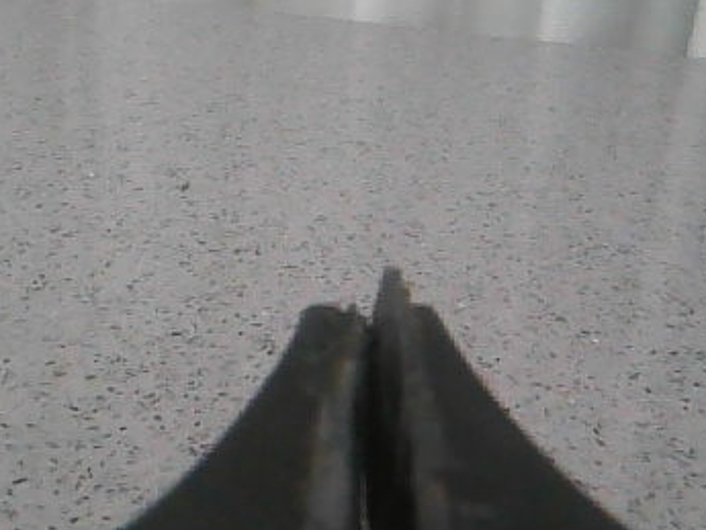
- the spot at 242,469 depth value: 3.3 in
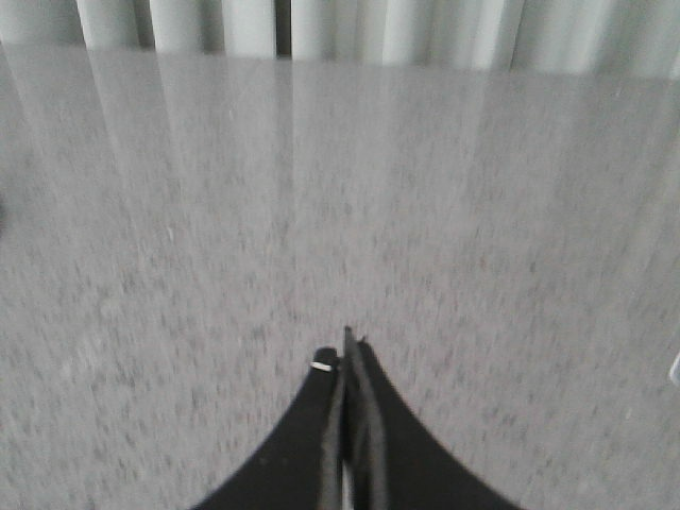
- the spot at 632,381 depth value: 9.6 in
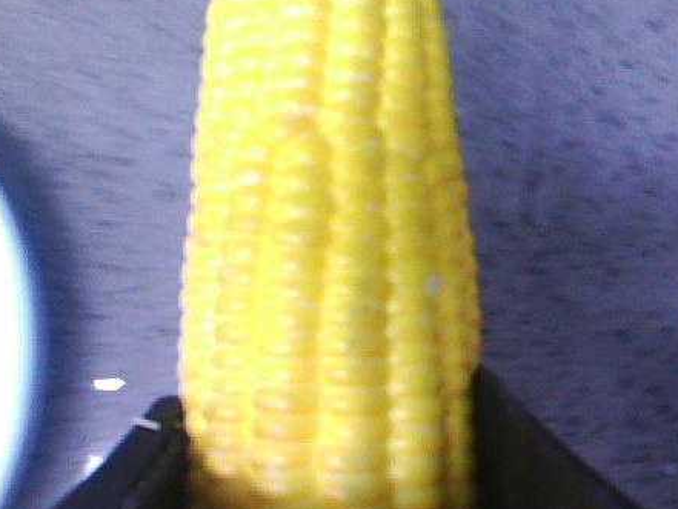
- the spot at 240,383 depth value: 3.8 in
